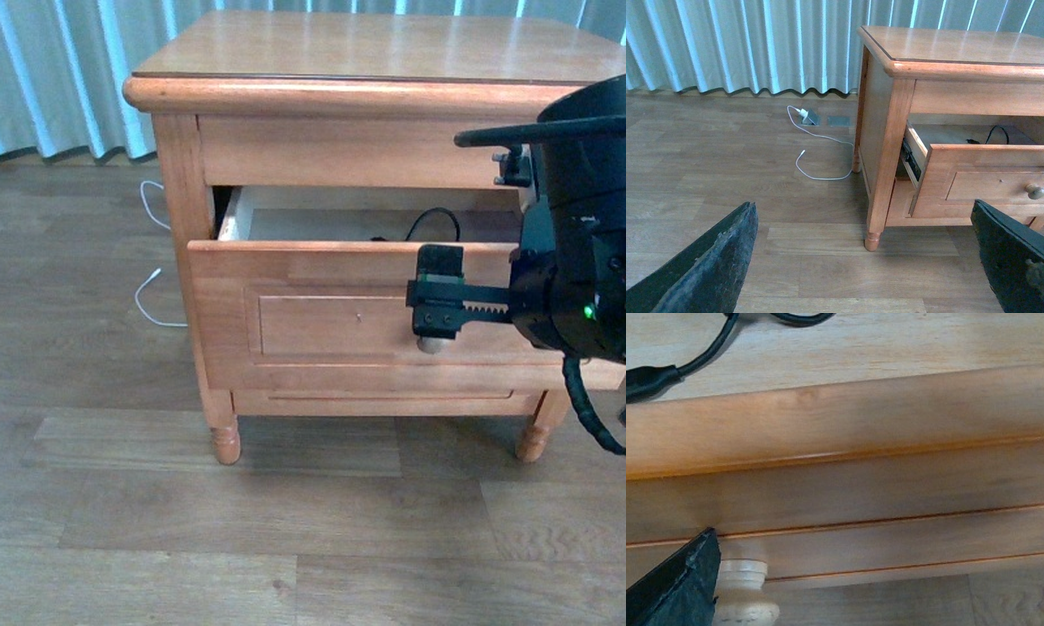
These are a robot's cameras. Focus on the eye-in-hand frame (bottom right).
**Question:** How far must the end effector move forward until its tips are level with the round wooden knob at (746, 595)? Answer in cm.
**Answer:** 0.8 cm.

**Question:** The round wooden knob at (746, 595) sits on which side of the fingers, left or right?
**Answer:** Left.

